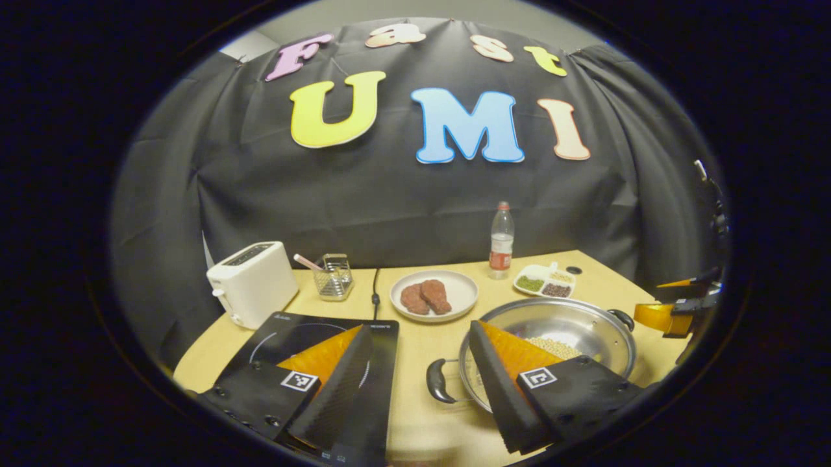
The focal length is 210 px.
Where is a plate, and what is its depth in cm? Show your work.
Pixel: (459, 286)
Endpoints: (390, 296), (477, 296)
Size in pixels = 477 - 390 = 87 px
True size ≈ 21.2 cm
Distance from the camera = focal length · true size / size in pixels = 210 · 21.2 / 87 = 51.2 cm
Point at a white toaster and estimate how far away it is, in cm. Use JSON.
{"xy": [252, 279], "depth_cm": 35.0}
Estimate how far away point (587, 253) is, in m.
0.63
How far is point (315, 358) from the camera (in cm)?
8.9
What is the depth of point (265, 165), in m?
0.54
